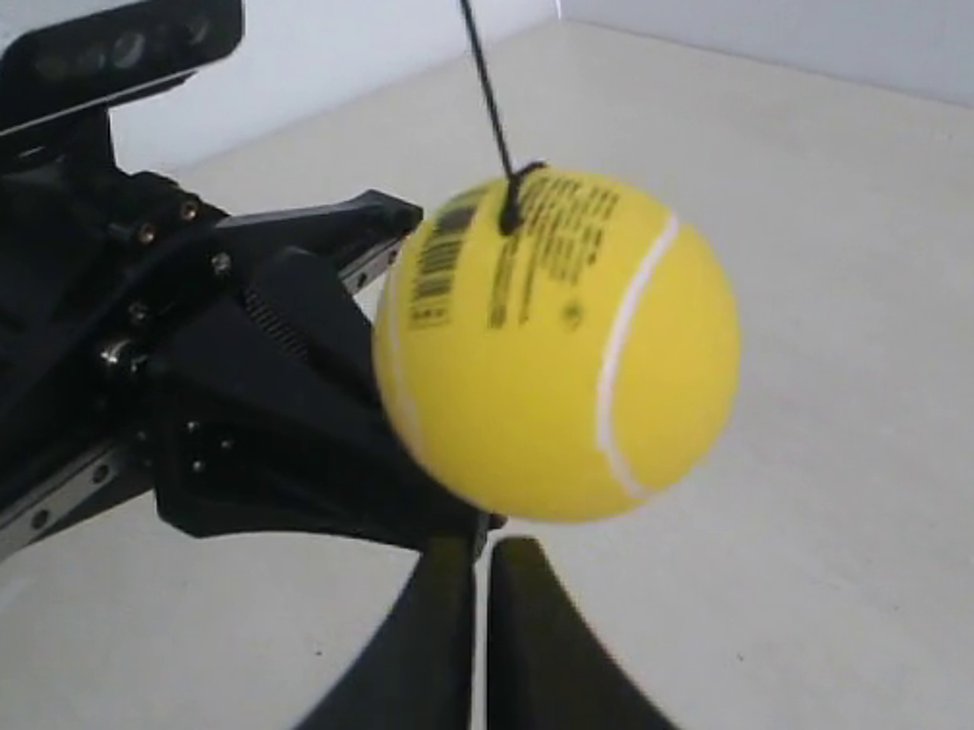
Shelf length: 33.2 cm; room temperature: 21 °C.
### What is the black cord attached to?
The top of the yellow ball

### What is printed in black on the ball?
It has a barcode and several lines of small text printed on it.

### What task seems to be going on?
Grasping a hanging ball

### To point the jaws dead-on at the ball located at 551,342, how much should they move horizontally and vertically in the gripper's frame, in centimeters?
0.8 right, then 3.2 up

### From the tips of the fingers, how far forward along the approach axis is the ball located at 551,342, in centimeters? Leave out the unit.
1.0

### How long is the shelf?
The shelf is 33.2 cm long.

